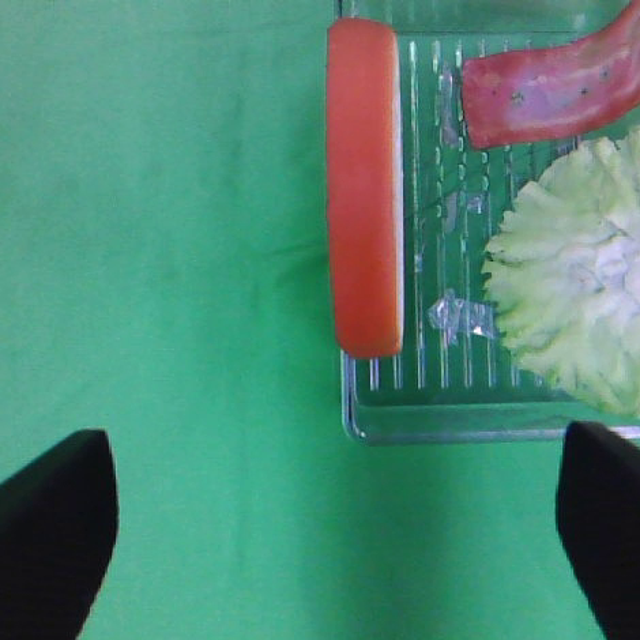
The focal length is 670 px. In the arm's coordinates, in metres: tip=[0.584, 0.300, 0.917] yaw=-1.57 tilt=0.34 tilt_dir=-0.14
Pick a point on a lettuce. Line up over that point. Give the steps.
Lettuce: at (629, 271)
Going straight down, the gripper lands at: (305, 356)
Gap right in the image ~ 0.131 m
Gap up in the image ~ 0.041 m
Image right, in the arm's axes = (cos(yaw), sin(yaw)) = (cos(-1.57), sin(-1.57)) = (0.001, -1.000)
Image up, in the arm's axes = (-sin(yaw), cos(yaw)) = (1.000, 0.001)
Move = gap right * image right + gap up * image up = 0.131 * (0.001, -1.000) + 0.041 * (1.000, 0.001) = (0.041, -0.131) m
Target = tip + move = (0.584, 0.300) + (0.041, -0.131) = (0.625, 0.169) m
Distance to move = sqrt(0.041**2 + (-0.131)**2) = 0.137 m
Lined up to begin with (within 0.02 m)? 0.137 >= 0.02, so no
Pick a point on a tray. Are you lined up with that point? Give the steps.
Tray: at (456, 388)
Going straight down, the gripper lands at: (305, 356)
Gap right in the image ~ 0.070 m
Gap up in the image ~ -0.014 m
Image right, in the arm's axes = (cos(yaw), sin(yaw)) = (cos(-1.57), sin(-1.57)) = (0.001, -1.000)
Image up, in the arm's axes = (-sin(yaw), cos(yaw)) = (1.000, 0.001)
Move = gap right * image right + gap up * image up = 0.070 * (0.001, -1.000) + (-0.014) * (1.000, 0.001) = (-0.014, -0.070) m
Target = tip + move = (0.584, 0.300) + (-0.014, -0.070) = (0.570, 0.230) m
Distance to move = sqrt((-0.014)**2 + (-0.070)**2) = 0.071 m
Lined up (within 0.02 m)? 0.071 >= 0.02, so no
